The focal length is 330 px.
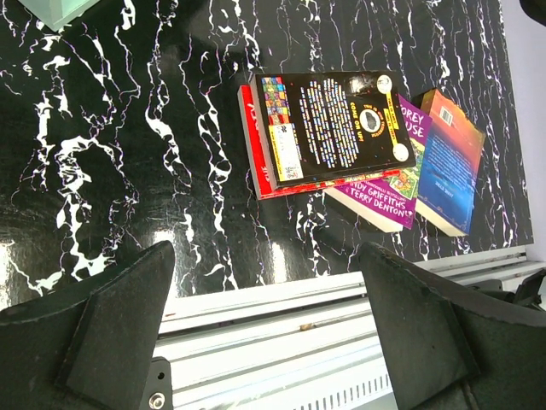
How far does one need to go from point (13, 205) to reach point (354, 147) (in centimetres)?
34.6

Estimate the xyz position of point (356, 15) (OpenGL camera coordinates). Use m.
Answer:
(0.127, 0.298, -0.511)

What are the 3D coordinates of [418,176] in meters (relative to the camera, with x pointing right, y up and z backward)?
(0.211, 0.047, -0.485)

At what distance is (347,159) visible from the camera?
0.395 m

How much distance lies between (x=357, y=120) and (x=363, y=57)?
0.161 m

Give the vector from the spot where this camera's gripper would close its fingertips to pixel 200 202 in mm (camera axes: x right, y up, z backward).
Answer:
(-76, 25, -206)

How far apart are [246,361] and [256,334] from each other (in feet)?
0.098

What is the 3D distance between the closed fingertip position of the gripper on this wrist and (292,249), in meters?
0.260

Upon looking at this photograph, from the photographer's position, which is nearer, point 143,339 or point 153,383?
point 143,339

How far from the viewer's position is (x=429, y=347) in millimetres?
89

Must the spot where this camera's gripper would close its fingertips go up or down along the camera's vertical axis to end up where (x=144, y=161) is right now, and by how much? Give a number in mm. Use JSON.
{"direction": "up", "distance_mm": 65}

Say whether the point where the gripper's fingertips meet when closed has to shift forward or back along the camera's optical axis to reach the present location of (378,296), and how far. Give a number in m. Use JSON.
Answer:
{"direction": "back", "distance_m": 0.020}

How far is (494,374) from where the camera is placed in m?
0.064

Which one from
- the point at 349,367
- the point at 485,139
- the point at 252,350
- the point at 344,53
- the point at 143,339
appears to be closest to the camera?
the point at 143,339

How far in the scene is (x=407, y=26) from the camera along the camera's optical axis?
0.574 meters

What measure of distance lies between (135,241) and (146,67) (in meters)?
0.178

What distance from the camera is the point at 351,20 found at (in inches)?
19.91

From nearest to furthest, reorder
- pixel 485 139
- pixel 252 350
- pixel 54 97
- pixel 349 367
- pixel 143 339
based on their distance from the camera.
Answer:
pixel 143 339 → pixel 54 97 → pixel 252 350 → pixel 349 367 → pixel 485 139

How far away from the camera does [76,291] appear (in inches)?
3.45

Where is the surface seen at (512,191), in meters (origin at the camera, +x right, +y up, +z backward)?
(0.505, 0.035, -0.698)

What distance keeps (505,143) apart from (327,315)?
582 mm

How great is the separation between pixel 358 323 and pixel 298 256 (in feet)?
0.434

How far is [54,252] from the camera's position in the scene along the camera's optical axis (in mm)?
285

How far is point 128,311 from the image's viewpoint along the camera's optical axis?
10.0 centimetres

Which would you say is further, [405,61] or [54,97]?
[405,61]

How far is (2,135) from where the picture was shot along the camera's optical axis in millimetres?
275
